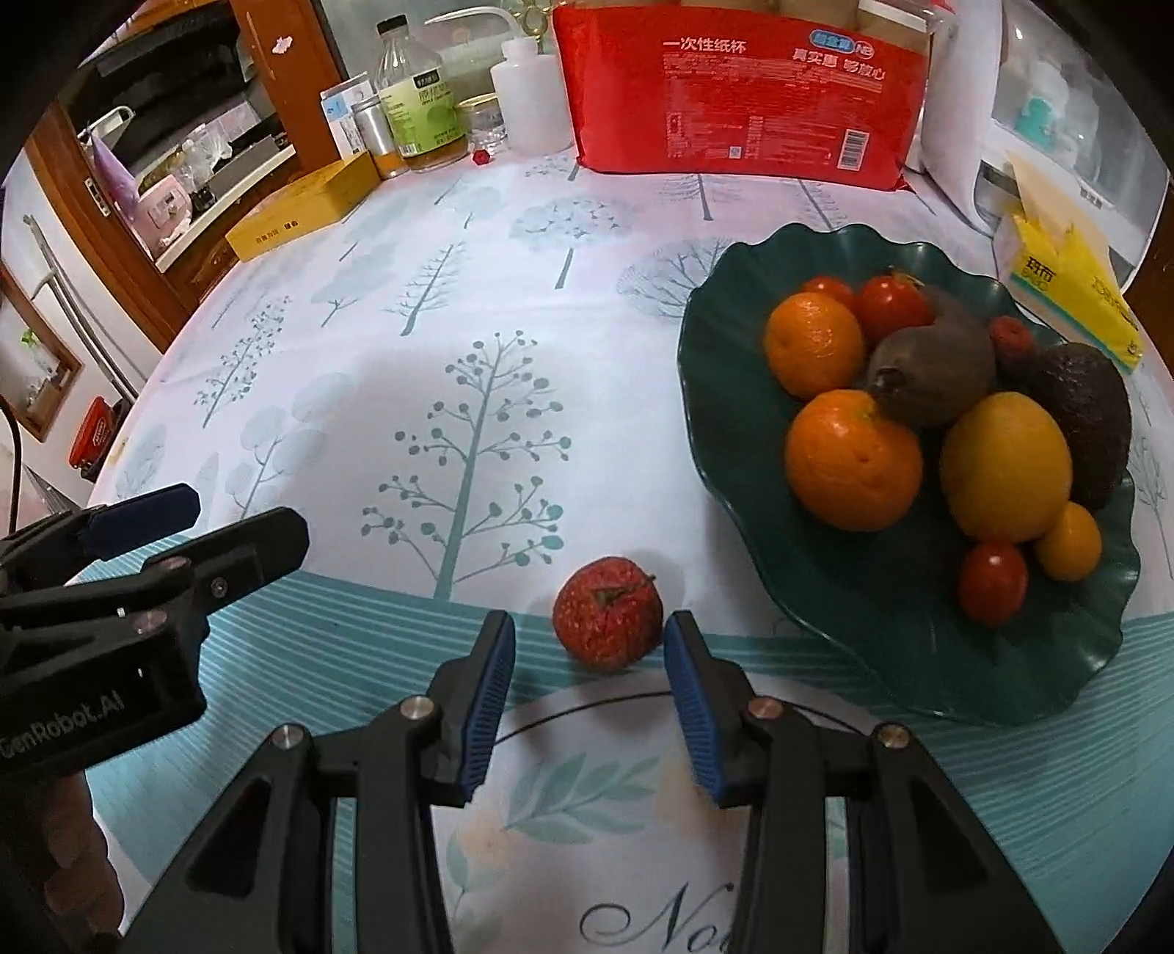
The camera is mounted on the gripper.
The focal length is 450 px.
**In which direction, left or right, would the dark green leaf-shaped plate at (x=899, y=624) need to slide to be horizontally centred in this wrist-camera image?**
left

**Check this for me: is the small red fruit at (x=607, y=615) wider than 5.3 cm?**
Nope.

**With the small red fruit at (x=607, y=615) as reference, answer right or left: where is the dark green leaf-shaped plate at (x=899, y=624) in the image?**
right

